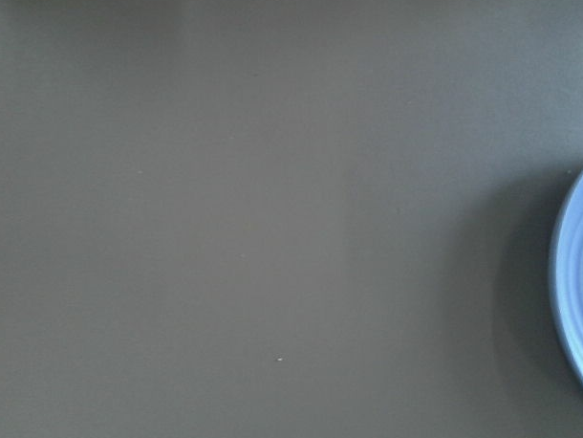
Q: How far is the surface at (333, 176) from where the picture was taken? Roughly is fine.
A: ~294mm
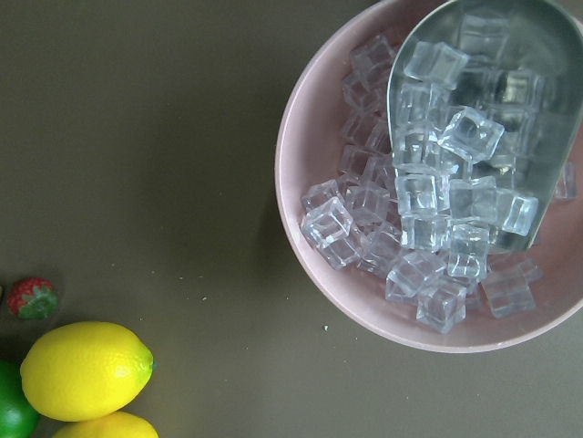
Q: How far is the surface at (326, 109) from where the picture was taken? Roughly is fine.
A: ~278mm
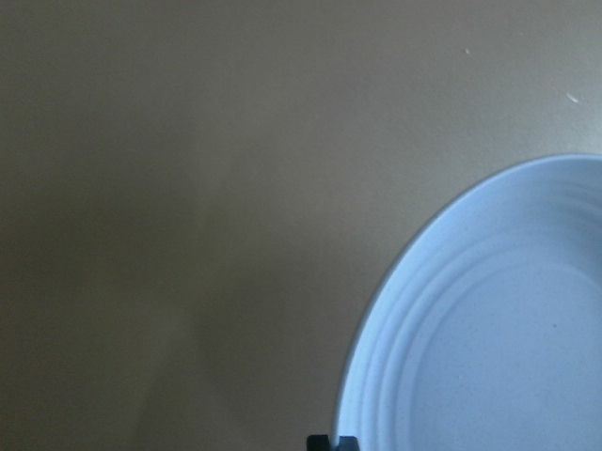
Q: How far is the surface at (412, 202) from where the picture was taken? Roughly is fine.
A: ~247mm
